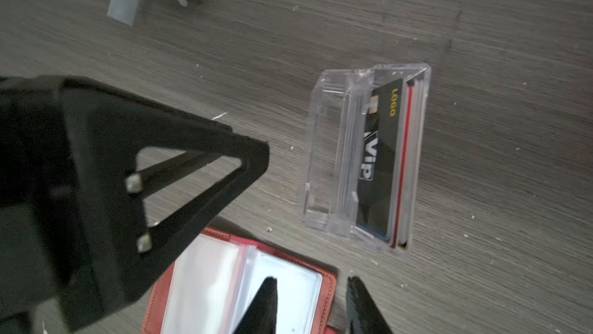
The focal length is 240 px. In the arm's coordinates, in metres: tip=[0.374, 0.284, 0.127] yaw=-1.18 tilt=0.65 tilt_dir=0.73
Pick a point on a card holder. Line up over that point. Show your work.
Card holder: at (208, 290)
Where the gripper would land: (343, 235)
Error right in the image ≈ -0.119 m
Error up in the image ≈ -0.048 m
Image right, in the arm's axes = (cos(yaw), sin(yaw)) = (cos(-1.18), sin(-1.18)) = (0.381, -0.925)
Image up, in the arm's axes = (-sin(yaw), cos(yaw)) = (0.925, 0.381)
Move = error right * image right + error up * image up = -0.119 * (0.381, -0.925) + (-0.048) * (0.925, 0.381) = (-0.090, 0.092) m
New position = tip + move = (0.374, 0.284) + (-0.090, 0.092) = (0.284, 0.376) m
Length of the move = sqrt((-0.090)^2 + 0.092^2) = 0.129 m
Lined up before moving (within 0.02 m)? 0.129 >= 0.02, so no
